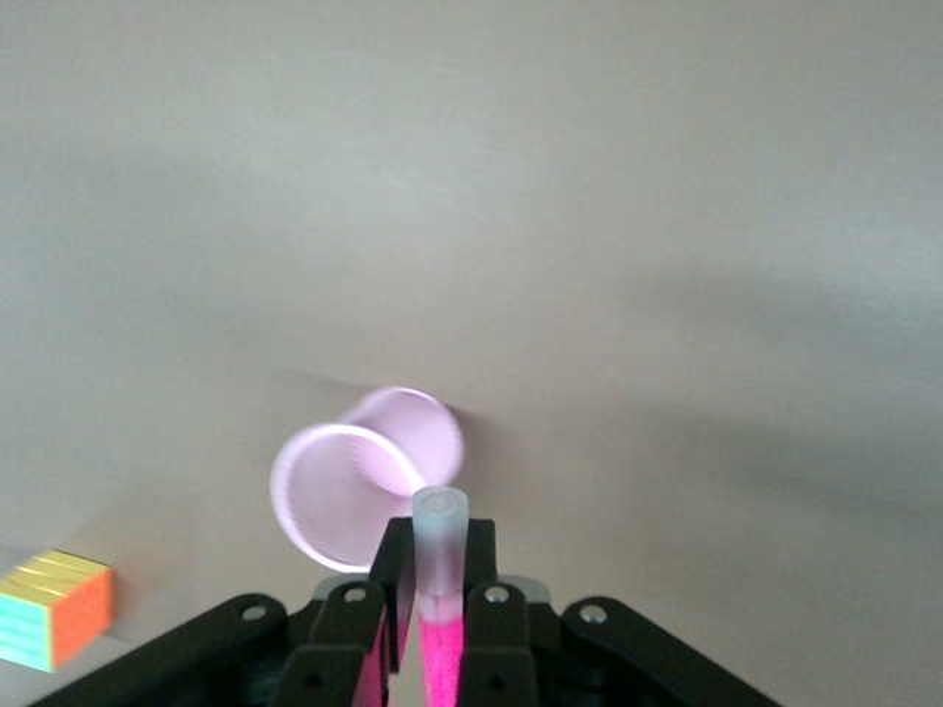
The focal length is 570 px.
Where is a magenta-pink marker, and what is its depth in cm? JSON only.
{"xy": [439, 507], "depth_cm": 15.3}
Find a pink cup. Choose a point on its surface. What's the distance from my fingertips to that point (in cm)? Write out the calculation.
Where the fingertips would meet: pixel (440, 575), depth ≈ 16.4 cm
Pink cup: pixel (348, 475), depth ≈ 39.5 cm
Forward = object depth - fingertip depth = 39.5 - 16.4 = 23.1 cm
Right of the fingertips ≈ -7.8 cm
Down from the fingertips ≈ 1.8 cm
Total distance = √(forward² + right² + down²) = √(23.1² + (-7.8)² + 1.8²) = 24.4 cm
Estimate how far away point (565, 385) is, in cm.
38.2
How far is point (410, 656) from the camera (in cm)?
44.7
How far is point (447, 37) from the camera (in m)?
0.354
